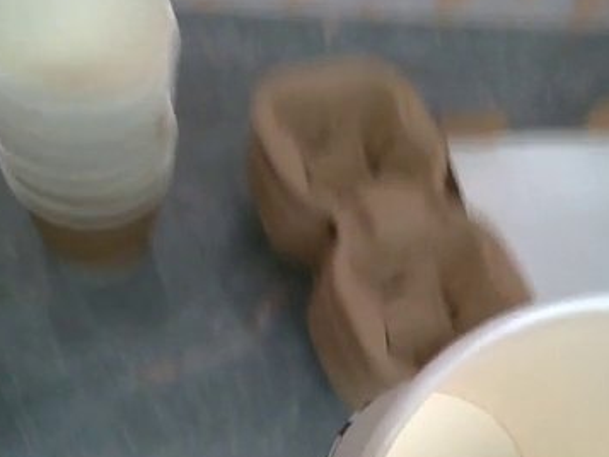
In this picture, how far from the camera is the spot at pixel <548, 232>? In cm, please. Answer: About 47.9 cm.
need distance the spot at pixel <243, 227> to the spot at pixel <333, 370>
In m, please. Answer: About 0.141 m.
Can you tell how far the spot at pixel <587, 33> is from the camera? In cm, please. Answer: About 66.3 cm.
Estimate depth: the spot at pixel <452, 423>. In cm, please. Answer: About 14.8 cm.
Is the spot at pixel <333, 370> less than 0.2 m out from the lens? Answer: No.
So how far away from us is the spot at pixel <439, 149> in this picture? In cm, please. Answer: About 40.1 cm.
